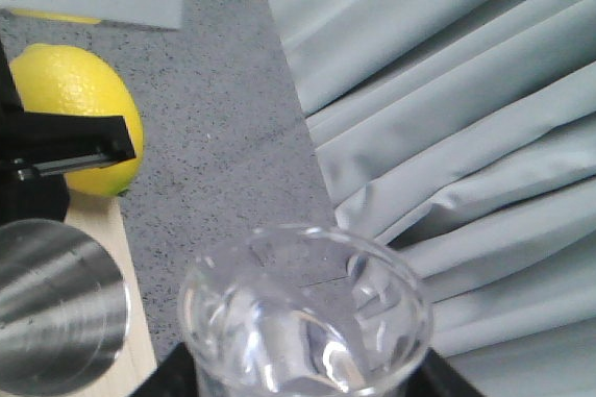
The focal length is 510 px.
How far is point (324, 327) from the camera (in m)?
0.12
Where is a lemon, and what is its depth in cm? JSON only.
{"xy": [58, 78], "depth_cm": 25.7}
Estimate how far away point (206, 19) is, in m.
0.53
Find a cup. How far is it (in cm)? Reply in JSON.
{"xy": [306, 320], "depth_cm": 12.5}
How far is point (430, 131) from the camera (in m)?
0.56
